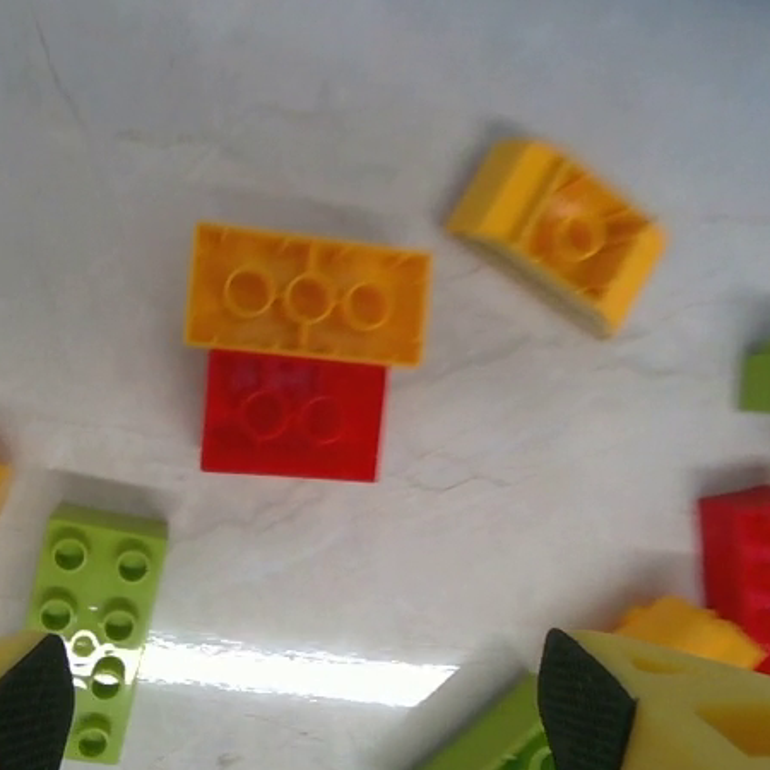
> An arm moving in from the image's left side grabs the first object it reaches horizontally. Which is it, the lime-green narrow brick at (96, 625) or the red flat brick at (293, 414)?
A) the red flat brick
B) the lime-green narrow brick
B)
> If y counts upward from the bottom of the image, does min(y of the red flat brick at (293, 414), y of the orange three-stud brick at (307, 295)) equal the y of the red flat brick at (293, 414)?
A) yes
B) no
A)
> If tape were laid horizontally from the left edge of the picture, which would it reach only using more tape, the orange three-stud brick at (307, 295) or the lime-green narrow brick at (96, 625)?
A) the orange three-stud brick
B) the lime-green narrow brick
A)
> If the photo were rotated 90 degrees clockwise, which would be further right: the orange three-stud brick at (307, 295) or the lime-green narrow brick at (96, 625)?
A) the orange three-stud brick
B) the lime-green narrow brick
A)
